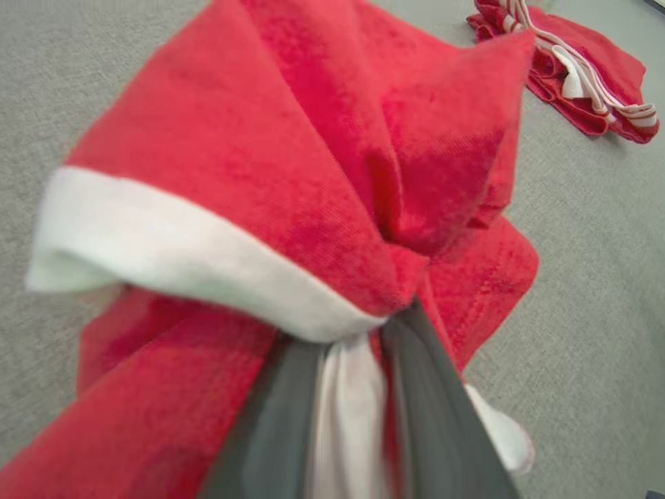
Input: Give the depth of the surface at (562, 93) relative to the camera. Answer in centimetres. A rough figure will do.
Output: ~27 cm
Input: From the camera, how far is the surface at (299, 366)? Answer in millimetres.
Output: ~70 mm
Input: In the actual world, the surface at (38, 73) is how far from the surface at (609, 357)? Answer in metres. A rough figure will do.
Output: ~0.31 m
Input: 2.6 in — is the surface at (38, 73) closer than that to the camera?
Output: no
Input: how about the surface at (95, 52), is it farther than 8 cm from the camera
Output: yes
